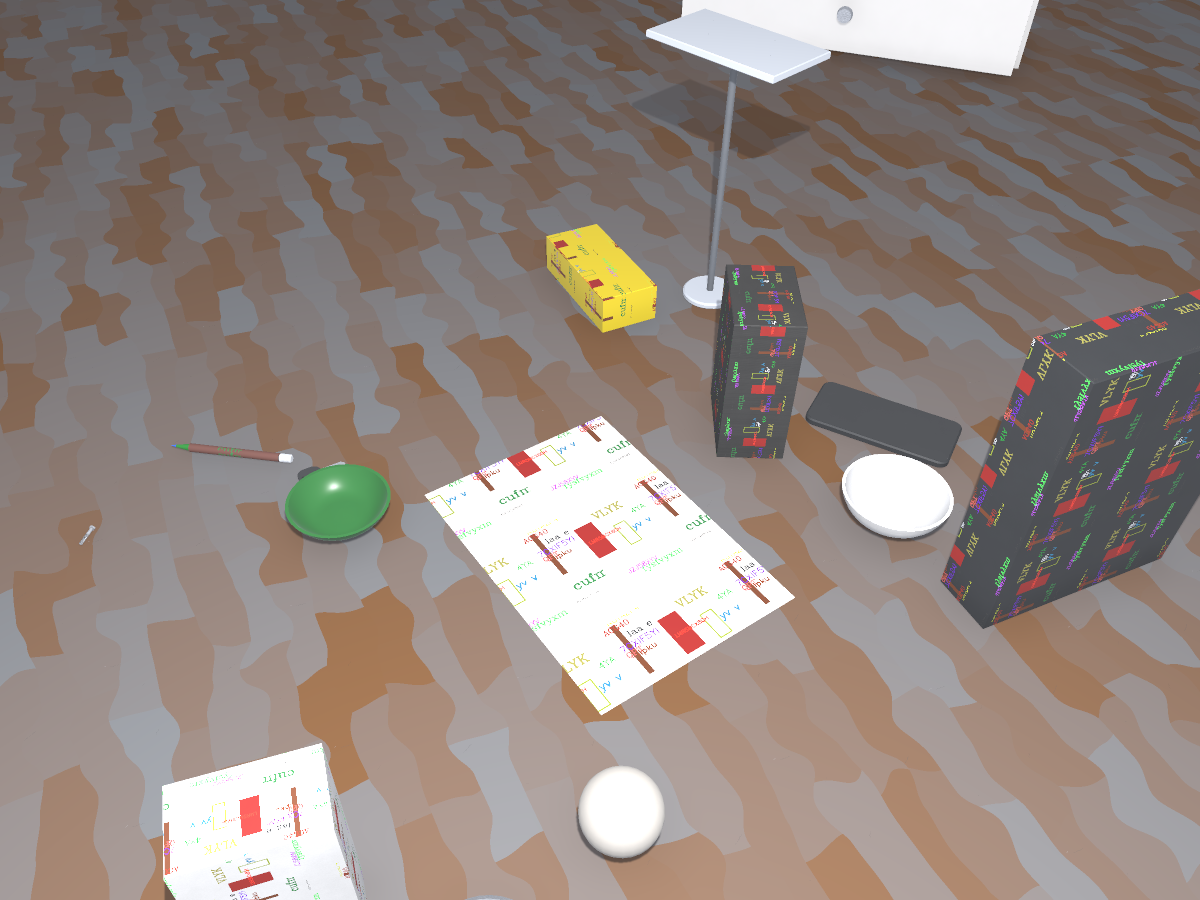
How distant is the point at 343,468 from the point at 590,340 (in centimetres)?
34.0

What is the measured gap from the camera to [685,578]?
35.16 inches

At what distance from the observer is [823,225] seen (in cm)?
135.8

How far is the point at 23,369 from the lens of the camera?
43.17 inches

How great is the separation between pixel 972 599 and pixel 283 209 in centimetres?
101.8

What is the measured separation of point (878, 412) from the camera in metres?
1.056

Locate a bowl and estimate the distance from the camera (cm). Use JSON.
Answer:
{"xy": [338, 502], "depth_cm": 95.0}

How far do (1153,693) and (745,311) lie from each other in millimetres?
468

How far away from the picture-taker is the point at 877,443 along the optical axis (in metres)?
1.023

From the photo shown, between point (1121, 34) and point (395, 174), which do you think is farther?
point (1121, 34)

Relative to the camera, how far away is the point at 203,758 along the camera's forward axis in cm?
75.5

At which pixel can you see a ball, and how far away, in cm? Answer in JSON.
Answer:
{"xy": [621, 812], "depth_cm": 66.8}

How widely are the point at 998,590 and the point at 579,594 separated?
352 mm

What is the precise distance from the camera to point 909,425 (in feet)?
3.416

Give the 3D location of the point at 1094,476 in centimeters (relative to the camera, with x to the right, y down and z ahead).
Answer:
(37.8, 2.0, 76.1)

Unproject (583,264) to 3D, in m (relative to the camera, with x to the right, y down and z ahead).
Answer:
(-0.020, -0.221, 1.188)

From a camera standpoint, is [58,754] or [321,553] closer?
[58,754]

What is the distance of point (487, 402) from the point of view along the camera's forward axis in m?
1.069

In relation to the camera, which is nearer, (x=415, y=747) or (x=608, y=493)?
(x=415, y=747)
